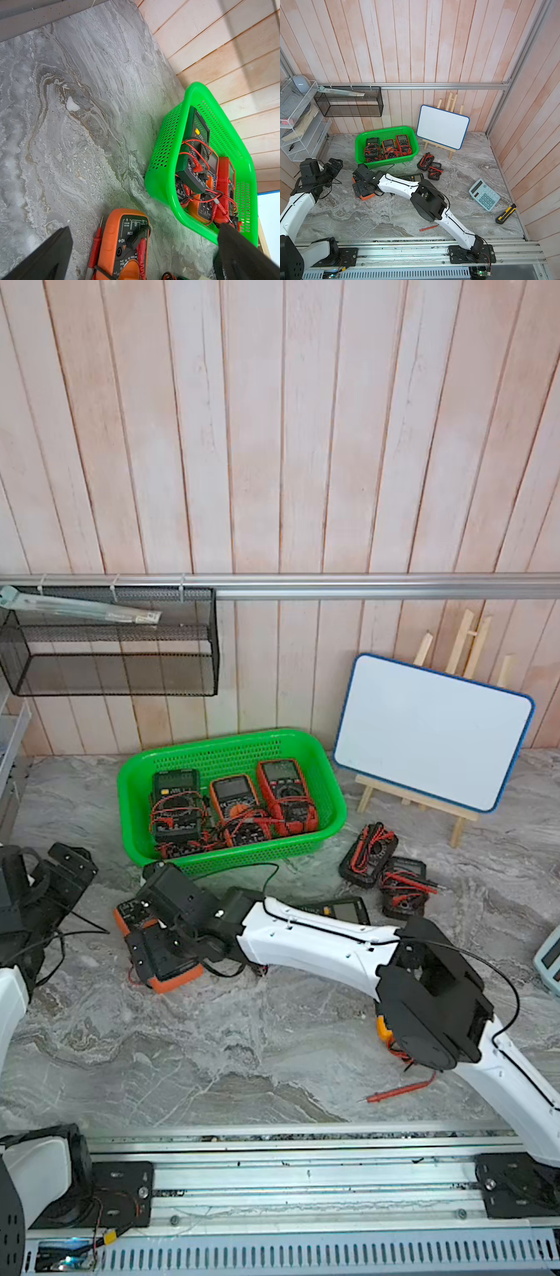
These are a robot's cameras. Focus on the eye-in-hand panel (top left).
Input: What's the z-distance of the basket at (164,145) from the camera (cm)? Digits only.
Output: 27.8
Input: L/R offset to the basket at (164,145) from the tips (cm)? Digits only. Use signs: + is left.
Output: -3.5
